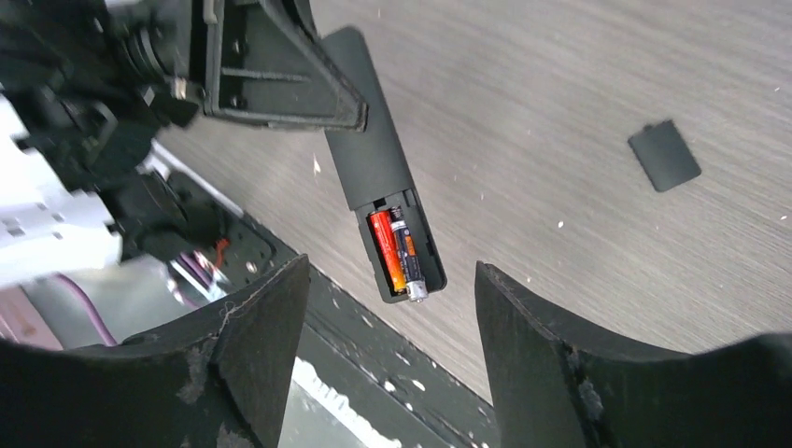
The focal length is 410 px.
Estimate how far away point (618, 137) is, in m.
0.375
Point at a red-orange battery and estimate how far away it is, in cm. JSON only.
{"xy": [384, 245], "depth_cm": 21.7}
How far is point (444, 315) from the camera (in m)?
0.428
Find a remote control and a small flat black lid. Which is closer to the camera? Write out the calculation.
Remote control: pixel (366, 140), depth ≈ 21.4 cm
Small flat black lid: pixel (664, 155), depth ≈ 35.7 cm
Depths: 21.4 < 35.7
Closer: remote control
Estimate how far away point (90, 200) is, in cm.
36.9
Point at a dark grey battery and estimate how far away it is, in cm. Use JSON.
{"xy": [408, 253], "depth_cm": 21.1}
